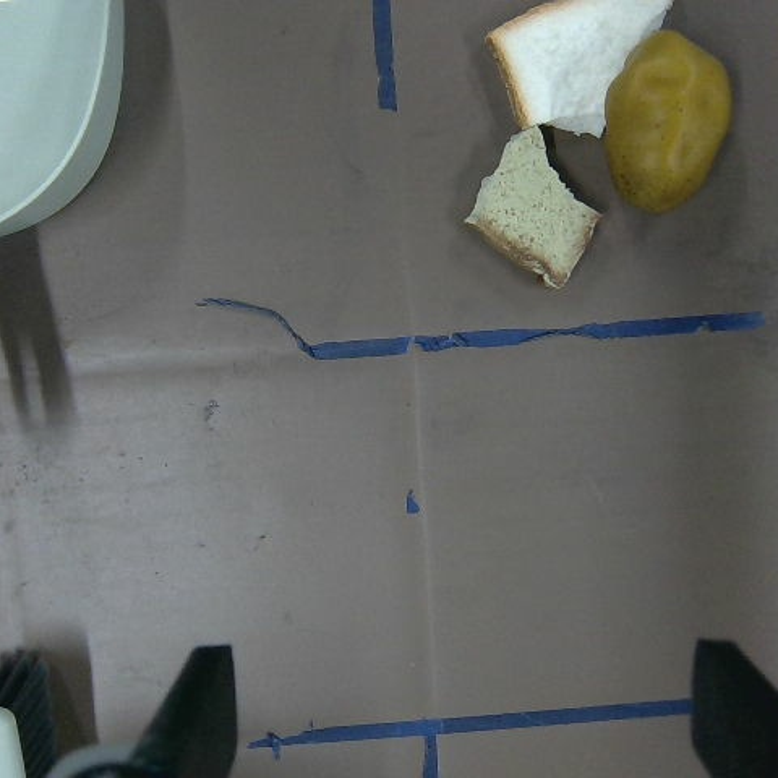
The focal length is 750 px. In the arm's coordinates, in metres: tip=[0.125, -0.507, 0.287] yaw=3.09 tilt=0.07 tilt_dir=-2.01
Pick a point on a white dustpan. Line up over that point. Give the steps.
White dustpan: pixel (0, 89)
Where the gripper would land: (413, 464)
Offset right in the picture ≈ -0.230 m
Offset up in the picture ≈ 0.220 m
Picture right, in the arm's axes = (cos(yaw), sin(yaw)) = (cos(3.09), sin(3.09)) = (-0.999, 0.052)
Picture up, in the arm's axes = (-sin(yaw), cos(yaw)) = (-0.052, -0.999)
Move = offset right · picture right + offset up · picture up = -0.230 · (-0.999, 0.052) + 0.220 · (-0.052, -0.999) = (0.218, -0.232) m
Goal = tip + move = (0.125, -0.507) + (0.218, -0.232) = (0.343, -0.739) m
Length of the move = √(0.218² + (-0.232)²) = 0.318 m
Lined up before moving (within 0.02 m)? 0.318 ≥ 0.02, so no
